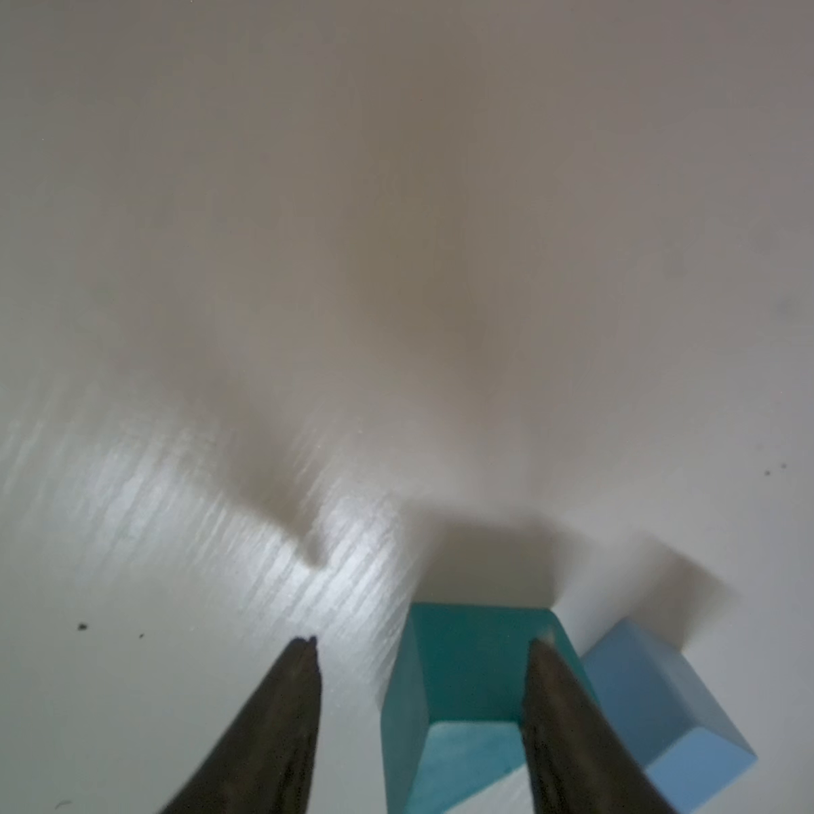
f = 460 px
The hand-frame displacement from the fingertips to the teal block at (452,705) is 1 cm to the right, 1 cm down and 0 cm back.
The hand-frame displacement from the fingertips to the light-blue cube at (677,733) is 6 cm to the right, 3 cm down and 0 cm forward.
